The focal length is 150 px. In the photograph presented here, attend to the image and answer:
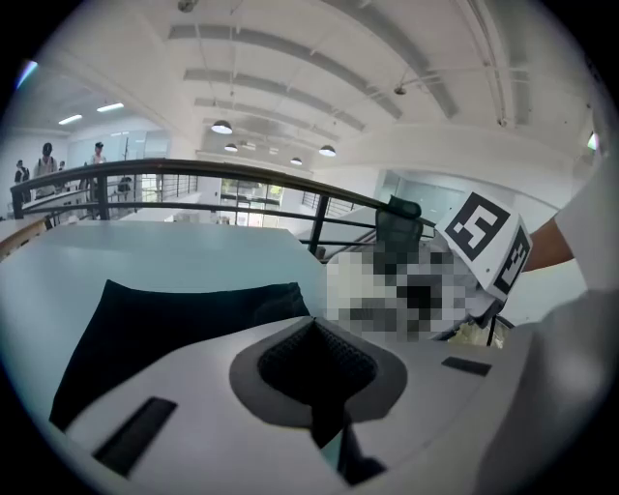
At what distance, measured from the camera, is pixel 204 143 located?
4974mm

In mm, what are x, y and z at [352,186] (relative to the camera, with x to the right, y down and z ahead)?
(1531, -2177, 5089)

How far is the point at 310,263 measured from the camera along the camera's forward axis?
44.1cm

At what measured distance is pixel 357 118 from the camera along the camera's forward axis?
12.476ft

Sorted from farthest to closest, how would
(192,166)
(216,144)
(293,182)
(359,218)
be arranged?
1. (216,144)
2. (359,218)
3. (293,182)
4. (192,166)

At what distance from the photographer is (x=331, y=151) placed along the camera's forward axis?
403.1 cm

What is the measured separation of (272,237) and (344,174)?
18.801 ft

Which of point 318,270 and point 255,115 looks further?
point 255,115

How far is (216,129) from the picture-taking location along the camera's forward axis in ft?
8.963

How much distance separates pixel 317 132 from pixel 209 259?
6.495 m

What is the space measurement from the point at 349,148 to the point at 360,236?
13.461 feet

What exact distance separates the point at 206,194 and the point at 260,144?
368.7cm

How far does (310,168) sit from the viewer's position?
7433 mm

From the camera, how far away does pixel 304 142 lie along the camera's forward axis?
6020mm

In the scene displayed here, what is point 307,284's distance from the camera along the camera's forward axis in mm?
339

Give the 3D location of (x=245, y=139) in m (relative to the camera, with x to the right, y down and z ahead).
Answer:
(-3.026, -4.823, 5.503)

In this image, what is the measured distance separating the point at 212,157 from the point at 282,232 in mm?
7906

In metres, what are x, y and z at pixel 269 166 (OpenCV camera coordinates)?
(-2.120, -3.956, 6.731)

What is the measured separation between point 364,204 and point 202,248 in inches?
45.47

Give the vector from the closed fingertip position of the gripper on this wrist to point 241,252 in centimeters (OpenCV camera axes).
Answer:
(-21.2, -2.9, 29.1)

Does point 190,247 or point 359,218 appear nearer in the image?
point 190,247

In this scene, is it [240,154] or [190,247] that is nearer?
[190,247]

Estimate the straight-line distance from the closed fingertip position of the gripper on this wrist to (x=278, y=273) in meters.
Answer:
0.263

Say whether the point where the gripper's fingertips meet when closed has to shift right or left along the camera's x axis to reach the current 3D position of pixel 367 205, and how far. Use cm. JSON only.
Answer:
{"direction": "right", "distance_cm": 47.0}

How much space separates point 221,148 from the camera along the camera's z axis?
18.064 ft

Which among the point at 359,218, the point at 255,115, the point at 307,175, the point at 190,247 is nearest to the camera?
the point at 190,247
